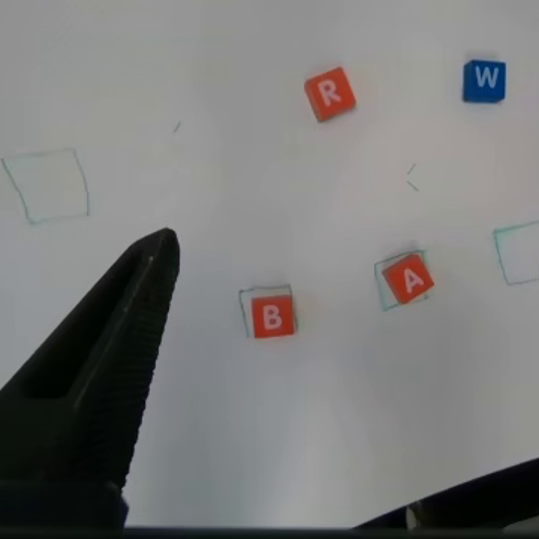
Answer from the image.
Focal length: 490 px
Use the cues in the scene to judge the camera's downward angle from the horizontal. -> 84 deg.
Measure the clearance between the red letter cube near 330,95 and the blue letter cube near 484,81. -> 9 centimetres.
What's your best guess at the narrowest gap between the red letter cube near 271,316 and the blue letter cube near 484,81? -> 21 centimetres.
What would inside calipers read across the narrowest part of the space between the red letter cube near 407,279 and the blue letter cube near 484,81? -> 13 centimetres.
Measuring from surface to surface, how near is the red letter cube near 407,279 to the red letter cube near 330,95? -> 12 centimetres.
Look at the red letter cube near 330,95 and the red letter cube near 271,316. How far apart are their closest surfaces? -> 13 centimetres.
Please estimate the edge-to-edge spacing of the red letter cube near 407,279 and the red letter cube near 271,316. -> 8 centimetres.
